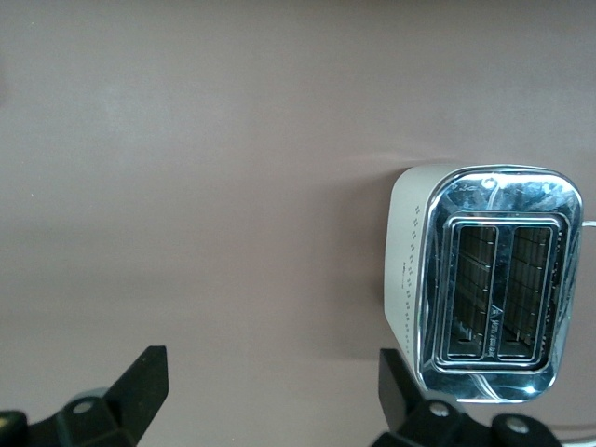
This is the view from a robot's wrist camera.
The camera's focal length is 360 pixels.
More than 58 centimetres between the camera and the toaster at <495, 287>?
Options: No | Yes
No
Work out whether the spot at pixel <490, 344> or the spot at pixel <374, 388> is the more distant one.
Options: the spot at pixel <490, 344> | the spot at pixel <374, 388>
the spot at pixel <374, 388>
Compared with the spot at pixel <439, 388>, is the spot at pixel <521, 115> farther from the camera?
Options: Yes | No
Yes
How far is the spot at pixel <374, 388> located from the toaster at <495, 287>?
Options: 84.2 centimetres | 30.2 centimetres | 50.4 centimetres
30.2 centimetres
Please estimate how far the spot at pixel <524, 155> lies from the spot at pixel <439, 388>.
Options: 34.5 centimetres | 20.3 centimetres
34.5 centimetres
